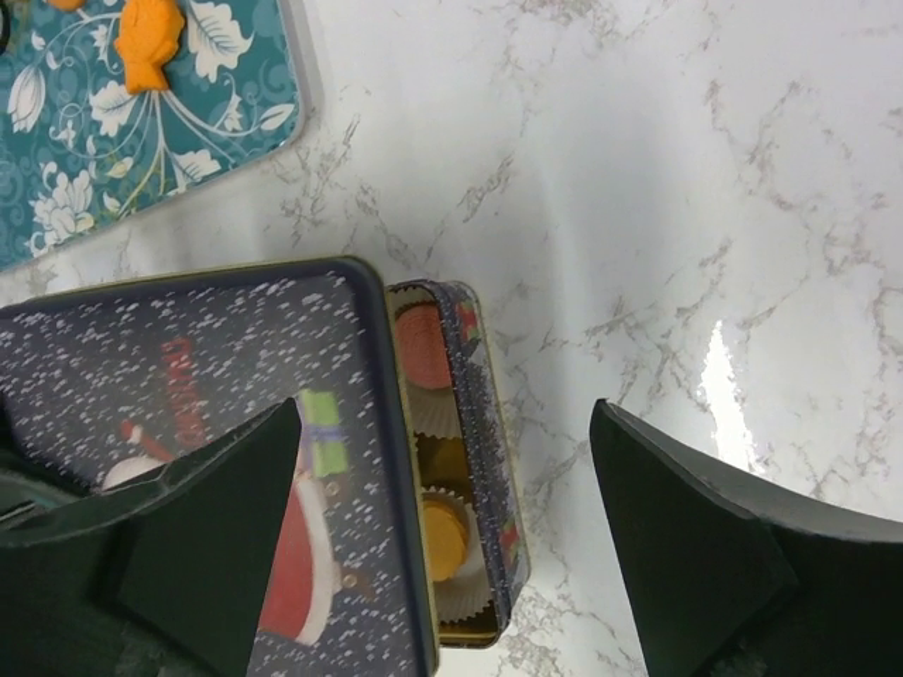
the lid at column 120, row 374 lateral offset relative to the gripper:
left: 123 mm
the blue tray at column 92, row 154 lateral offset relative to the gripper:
left: 240 mm
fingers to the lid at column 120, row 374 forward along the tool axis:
45 mm
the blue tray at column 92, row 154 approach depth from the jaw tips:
259 mm
